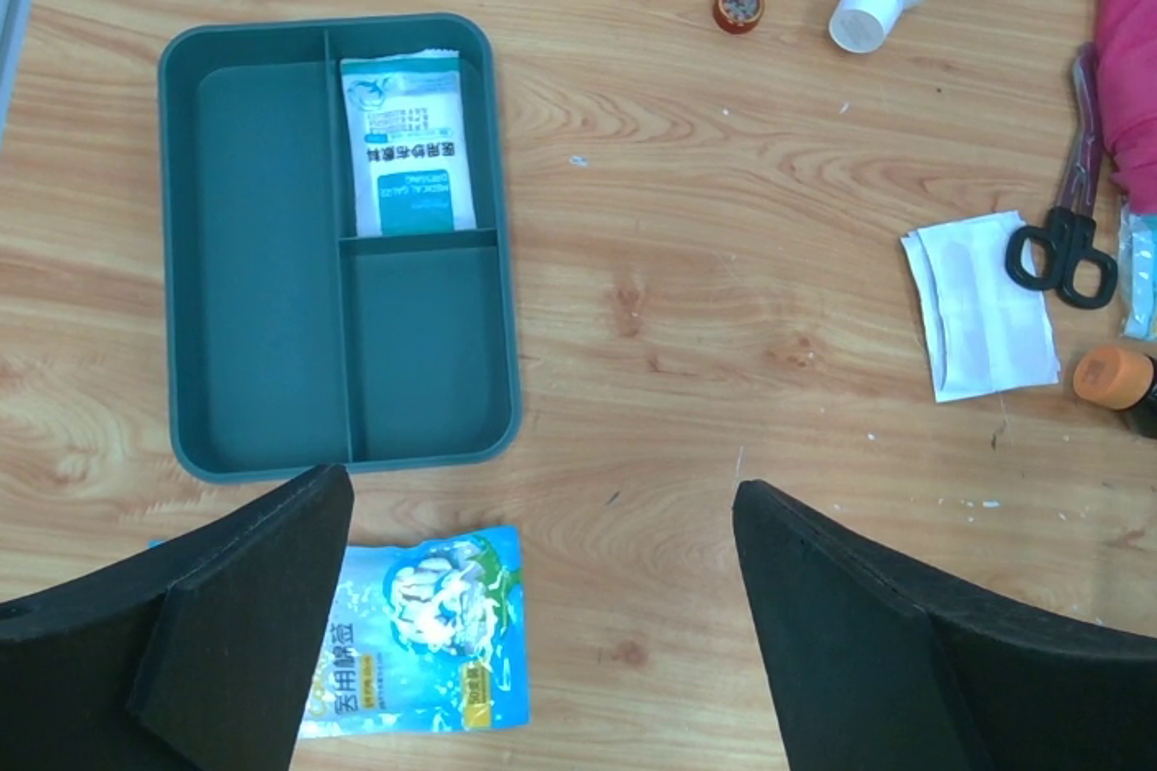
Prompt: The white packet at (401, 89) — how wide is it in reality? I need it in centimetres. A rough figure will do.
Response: Something like 6 cm.

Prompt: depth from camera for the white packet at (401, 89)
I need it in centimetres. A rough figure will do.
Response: 36 cm from the camera.

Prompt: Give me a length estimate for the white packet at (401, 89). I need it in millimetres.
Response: 93 mm end to end.

